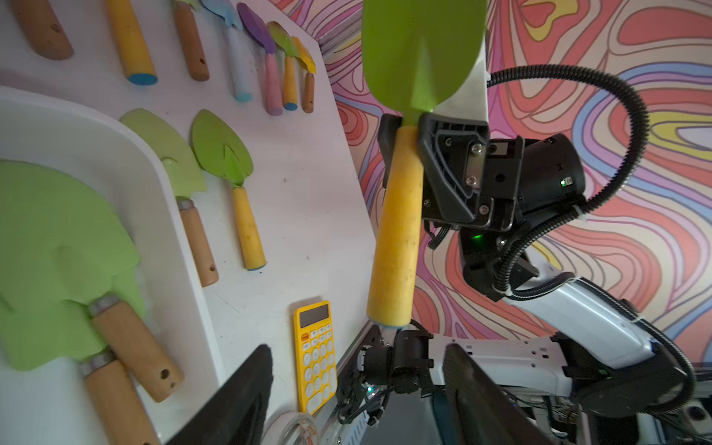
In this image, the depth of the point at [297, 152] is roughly 480mm.
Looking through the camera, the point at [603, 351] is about 296mm away.
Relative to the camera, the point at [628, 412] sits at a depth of 315mm.
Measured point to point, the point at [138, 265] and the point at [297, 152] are 317mm apart.
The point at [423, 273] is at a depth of 721mm.
